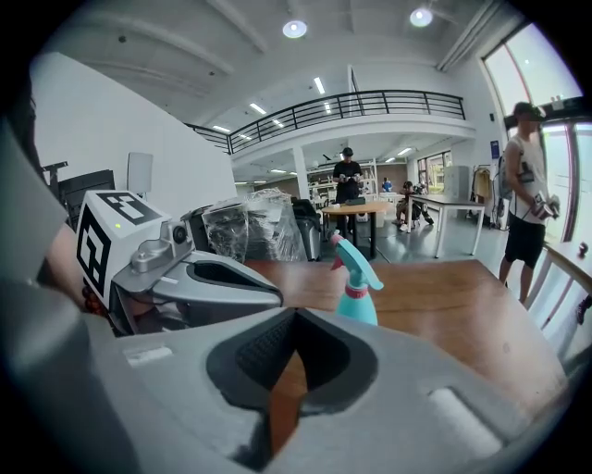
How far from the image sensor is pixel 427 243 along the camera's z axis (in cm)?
188.1

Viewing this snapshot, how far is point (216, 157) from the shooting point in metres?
2.130

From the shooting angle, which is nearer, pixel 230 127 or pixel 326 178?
pixel 326 178

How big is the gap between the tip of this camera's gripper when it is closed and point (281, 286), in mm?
350

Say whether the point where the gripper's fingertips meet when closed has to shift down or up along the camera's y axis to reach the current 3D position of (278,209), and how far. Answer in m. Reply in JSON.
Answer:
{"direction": "up", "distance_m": 0.238}

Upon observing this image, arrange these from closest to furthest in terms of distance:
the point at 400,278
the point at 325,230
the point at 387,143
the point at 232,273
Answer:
1. the point at 232,273
2. the point at 400,278
3. the point at 325,230
4. the point at 387,143

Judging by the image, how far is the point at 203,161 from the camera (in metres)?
1.835

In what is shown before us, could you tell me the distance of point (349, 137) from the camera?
3.092 m

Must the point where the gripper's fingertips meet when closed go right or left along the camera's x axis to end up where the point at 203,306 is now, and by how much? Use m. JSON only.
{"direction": "left", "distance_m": 0.063}

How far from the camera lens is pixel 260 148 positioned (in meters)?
3.675

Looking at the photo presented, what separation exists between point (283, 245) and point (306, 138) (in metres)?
3.547

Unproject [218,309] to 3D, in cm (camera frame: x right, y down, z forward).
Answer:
(-5.9, 5.5, 9.1)

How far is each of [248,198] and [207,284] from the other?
78.2cm

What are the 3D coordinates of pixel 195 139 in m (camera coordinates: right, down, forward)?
(-1.616, -1.563, 1.658)

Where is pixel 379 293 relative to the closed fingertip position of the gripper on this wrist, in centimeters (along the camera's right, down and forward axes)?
(22.7, 9.5, 22.1)

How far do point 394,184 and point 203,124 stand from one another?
27.461 ft

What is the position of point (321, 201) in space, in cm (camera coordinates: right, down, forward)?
(69.7, -104.4, 392.8)

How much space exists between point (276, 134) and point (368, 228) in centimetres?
379.4

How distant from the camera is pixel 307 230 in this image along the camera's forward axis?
163.3 centimetres

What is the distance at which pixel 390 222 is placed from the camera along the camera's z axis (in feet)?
10.318

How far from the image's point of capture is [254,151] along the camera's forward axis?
3.782 metres

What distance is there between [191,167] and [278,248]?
1.935m

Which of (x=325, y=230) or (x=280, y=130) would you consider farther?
(x=280, y=130)

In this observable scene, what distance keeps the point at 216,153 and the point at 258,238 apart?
92.65 inches

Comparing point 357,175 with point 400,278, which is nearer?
point 400,278

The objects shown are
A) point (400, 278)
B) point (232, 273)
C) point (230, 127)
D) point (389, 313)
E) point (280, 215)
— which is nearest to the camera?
point (232, 273)

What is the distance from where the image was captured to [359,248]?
2.122 meters
